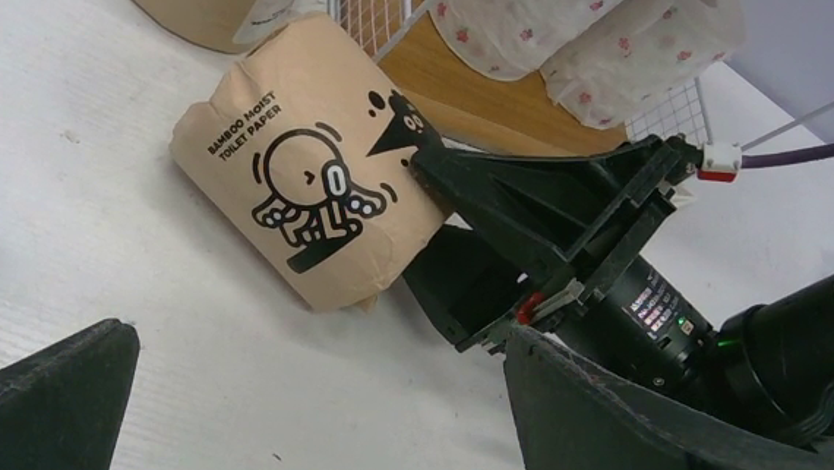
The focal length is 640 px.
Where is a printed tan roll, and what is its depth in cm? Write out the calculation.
Position in the image: (297, 144)
Edges: (233, 68), (411, 258)
Size in pixels = √((411 − 233)² + (258 − 68)²) = 260 px
True size ≈ 11.3 cm
Distance from the camera = focal length × true size / size in pixels = 640 × 11.3 / 260 = 27.8 cm
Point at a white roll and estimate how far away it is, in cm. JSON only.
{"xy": [672, 30], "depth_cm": 43.6}
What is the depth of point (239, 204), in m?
0.290
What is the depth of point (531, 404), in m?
0.129
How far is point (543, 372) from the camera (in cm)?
12.1
